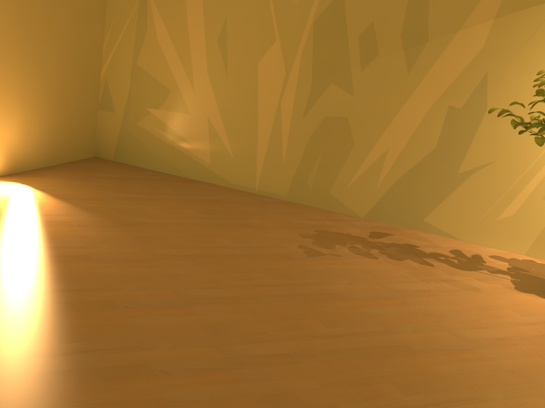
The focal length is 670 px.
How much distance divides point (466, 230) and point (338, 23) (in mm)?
1181

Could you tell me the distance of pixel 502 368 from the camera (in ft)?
6.47

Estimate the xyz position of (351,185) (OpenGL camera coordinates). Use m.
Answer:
(0.40, 0.09, -3.43)

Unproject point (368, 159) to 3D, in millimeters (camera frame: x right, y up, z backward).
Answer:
(475, 219, -3382)

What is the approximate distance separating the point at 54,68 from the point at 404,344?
2312 millimetres

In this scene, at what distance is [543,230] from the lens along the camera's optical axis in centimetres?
318

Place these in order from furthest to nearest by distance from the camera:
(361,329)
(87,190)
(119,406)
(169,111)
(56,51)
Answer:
1. (169,111)
2. (56,51)
3. (87,190)
4. (361,329)
5. (119,406)

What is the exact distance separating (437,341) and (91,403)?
110cm

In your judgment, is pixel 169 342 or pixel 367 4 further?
pixel 367 4

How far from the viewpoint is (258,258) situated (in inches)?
102

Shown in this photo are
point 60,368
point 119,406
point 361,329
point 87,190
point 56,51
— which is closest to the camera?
point 119,406

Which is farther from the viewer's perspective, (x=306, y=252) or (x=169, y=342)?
(x=306, y=252)

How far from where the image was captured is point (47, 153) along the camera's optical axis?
347cm

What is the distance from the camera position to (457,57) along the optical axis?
10.4 ft

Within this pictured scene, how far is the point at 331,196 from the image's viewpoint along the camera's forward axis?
3.48 meters

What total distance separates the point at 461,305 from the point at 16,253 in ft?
5.15

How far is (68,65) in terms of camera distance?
3.49m

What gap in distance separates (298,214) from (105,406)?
197 centimetres

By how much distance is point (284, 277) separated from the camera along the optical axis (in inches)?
95.4

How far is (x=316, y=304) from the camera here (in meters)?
2.22

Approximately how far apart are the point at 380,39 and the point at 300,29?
15.7 inches

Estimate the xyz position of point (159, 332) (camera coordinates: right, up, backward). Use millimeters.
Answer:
(-314, -357, -1841)
